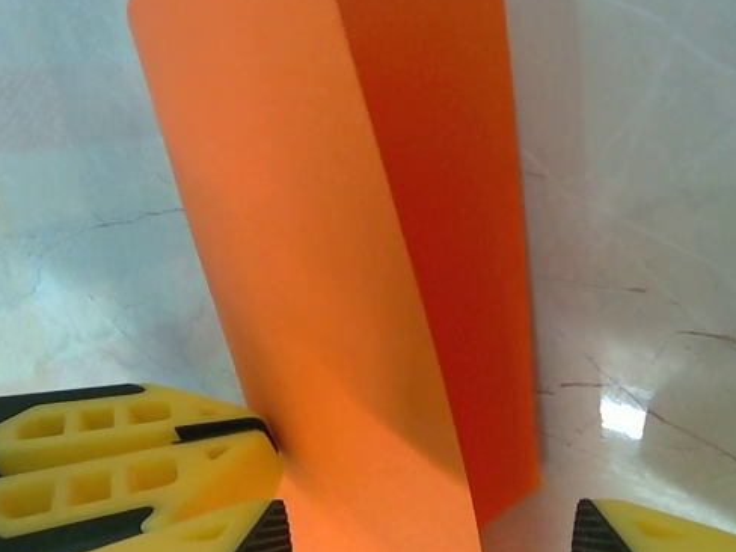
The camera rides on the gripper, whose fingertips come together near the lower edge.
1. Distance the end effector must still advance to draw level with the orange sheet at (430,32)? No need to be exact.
roughly 3 centimetres
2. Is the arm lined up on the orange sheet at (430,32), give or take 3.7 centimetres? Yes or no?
no
